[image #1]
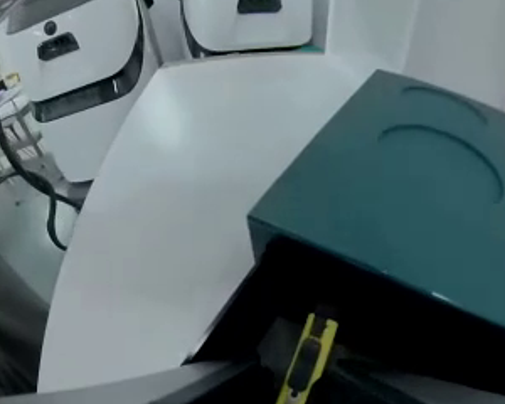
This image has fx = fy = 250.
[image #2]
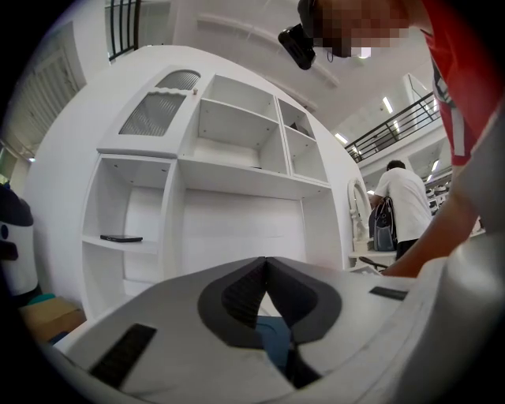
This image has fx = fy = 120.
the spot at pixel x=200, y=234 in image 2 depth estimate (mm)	471
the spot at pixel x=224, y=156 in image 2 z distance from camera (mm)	616
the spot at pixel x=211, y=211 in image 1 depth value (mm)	201
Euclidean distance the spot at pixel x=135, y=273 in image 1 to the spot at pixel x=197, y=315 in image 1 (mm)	58
